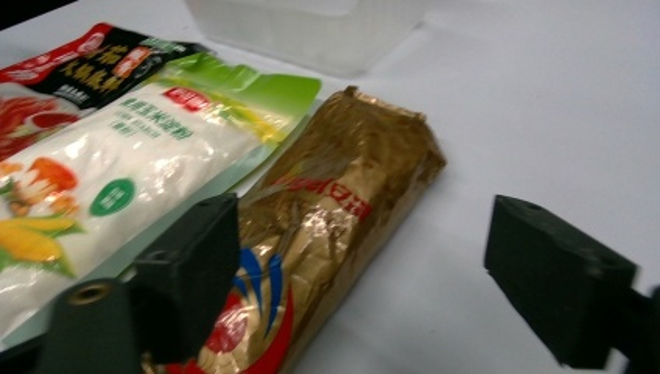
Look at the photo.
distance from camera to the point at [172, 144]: 206 mm
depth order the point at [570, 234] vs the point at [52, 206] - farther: the point at [52, 206]
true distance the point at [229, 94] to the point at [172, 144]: 64 mm
